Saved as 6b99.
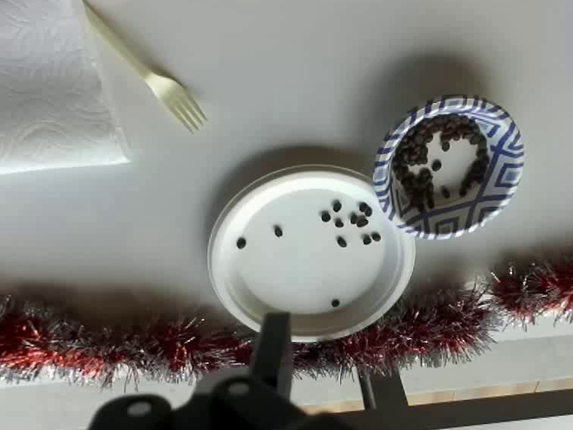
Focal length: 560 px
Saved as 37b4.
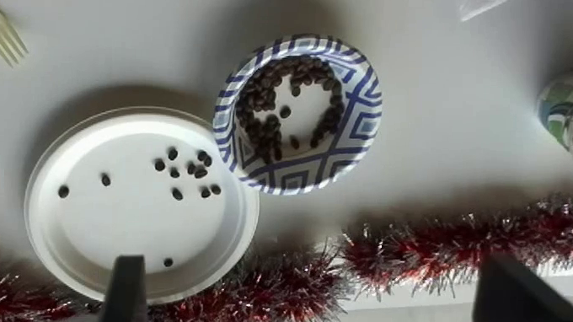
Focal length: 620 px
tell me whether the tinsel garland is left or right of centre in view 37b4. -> right
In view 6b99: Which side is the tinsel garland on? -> left
